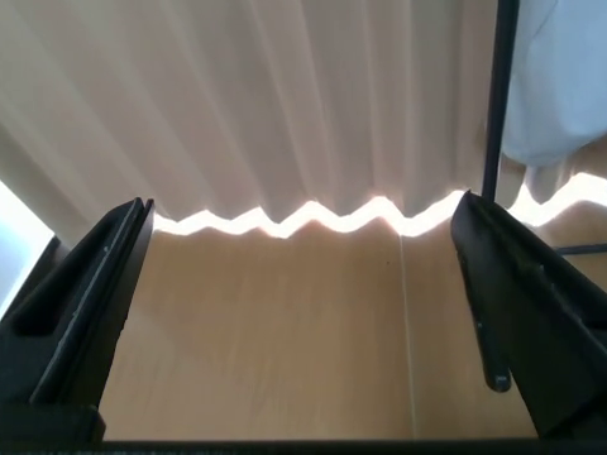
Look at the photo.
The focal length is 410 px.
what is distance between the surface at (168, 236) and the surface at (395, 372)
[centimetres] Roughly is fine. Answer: 73 cm
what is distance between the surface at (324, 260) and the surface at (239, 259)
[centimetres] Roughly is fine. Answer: 23 cm
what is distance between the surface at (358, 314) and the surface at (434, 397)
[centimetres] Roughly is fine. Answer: 22 cm
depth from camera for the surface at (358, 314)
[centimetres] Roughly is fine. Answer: 91 cm
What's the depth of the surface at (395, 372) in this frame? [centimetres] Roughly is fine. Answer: 82 cm
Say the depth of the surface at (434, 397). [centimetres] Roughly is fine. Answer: 77 cm
